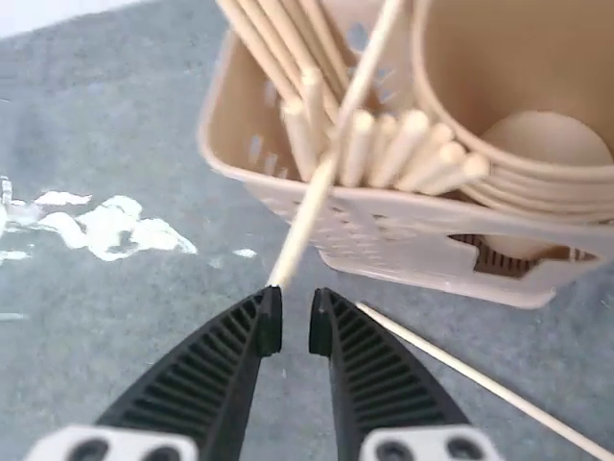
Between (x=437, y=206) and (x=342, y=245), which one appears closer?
(x=437, y=206)

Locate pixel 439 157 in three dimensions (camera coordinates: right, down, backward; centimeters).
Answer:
(2.8, -1.7, -9.9)

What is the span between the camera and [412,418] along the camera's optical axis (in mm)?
83

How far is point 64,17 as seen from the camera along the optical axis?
427mm

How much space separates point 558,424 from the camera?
23.2 cm

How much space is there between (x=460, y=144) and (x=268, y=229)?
22.8cm

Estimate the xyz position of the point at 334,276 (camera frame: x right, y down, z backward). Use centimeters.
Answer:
(1.1, 3.0, -29.1)

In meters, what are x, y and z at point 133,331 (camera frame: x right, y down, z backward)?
(-0.134, 0.073, -0.317)

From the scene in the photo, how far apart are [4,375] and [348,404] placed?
0.360 metres

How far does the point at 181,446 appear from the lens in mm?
73

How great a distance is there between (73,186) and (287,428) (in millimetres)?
274

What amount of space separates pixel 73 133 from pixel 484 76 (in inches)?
14.83

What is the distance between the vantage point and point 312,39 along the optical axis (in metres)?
0.163

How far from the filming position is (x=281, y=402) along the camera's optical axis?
274mm

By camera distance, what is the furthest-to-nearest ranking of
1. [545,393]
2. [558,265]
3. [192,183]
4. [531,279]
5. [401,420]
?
[192,183] > [545,393] > [531,279] > [558,265] > [401,420]

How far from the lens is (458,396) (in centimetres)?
25.1

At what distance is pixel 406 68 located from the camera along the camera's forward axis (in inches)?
7.15

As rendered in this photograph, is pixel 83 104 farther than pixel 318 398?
Yes

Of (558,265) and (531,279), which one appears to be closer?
(558,265)

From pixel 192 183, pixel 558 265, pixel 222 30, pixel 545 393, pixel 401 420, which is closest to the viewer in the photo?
pixel 401 420

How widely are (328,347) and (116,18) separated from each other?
17.64 inches

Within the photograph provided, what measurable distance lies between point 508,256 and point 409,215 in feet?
0.235

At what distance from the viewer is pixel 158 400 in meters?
0.085
